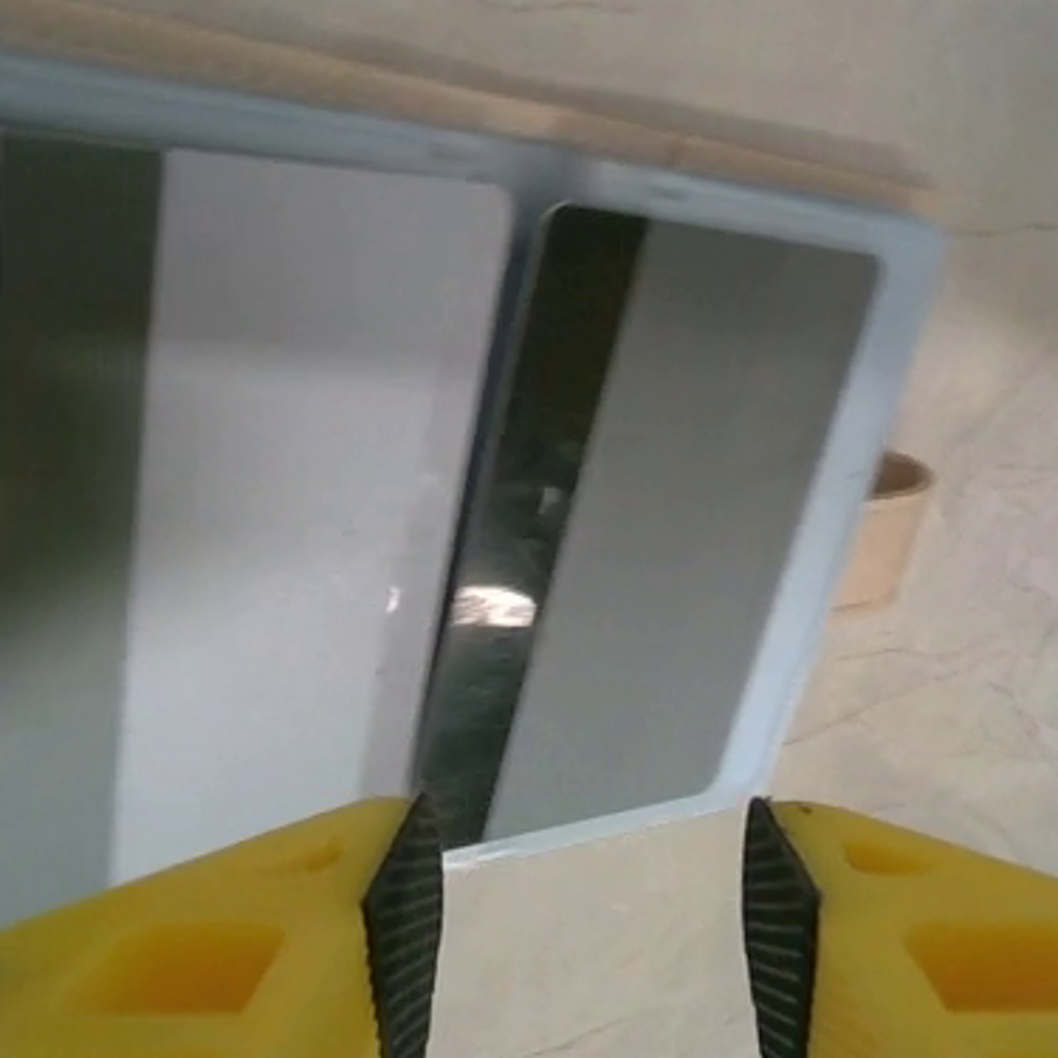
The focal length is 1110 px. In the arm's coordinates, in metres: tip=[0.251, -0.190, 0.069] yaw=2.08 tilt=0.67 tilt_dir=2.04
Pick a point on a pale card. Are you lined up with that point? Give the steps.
Pale card: pixel (292, 520)
Spot straight below the gripper: (355, 622)
Gap right in the image: about -0.005 m
Gap up in the image: about 0.015 m
Image right, in the arm's axes = (cos(yaw), sin(yaw)) = (cos(2.08), sin(2.08)) = (-0.487, 0.873)
Image up, in the arm's axes = (-sin(yaw), cos(yaw)) = (-0.873, -0.487)
Move = gap right * image right + gap up * image up = -0.005 * (-0.487, 0.873) + 0.015 * (-0.873, -0.487) = (-0.011, -0.012) m
Goal = tip + move = (0.251, -0.190) + (-0.011, -0.012) = (0.240, -0.202) m
Distance to move = sqrt((-0.011)^2 + (-0.012)^2) = 0.016 m
Lined up (within 0.02 m)? 0.016 < 0.02, so yes
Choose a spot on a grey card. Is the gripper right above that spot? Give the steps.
Grey card: pixel (701, 520)
Spot straight below the gripper: (355, 622)
Gap right in the image: about 0.050 m
Gap up in the image: about -0.005 m, after correcting for the viewing angle (in raw pixels, the point is above the landing spot)
Image right, in the arm's axes = (cos(yaw), sin(yaw)) = (cos(2.08), sin(2.08)) = (-0.487, 0.873)
Image up, in the arm's axes = (-sin(yaw), cos(yaw)) = (-0.873, -0.487)
Move = gap right * image right + gap up * image up = 0.050 * (-0.487, 0.873) + (-0.005) * (-0.873, -0.487) = (-0.020, 0.046) m
Goal = tip + move = (0.251, -0.190) + (-0.020, 0.046) = (0.231, -0.144) m
Distance to move = sqrt((-0.020)^2 + 0.046^2) = 0.050 m
Lined up (within 0.02 m)? 0.050 >= 0.02, so no
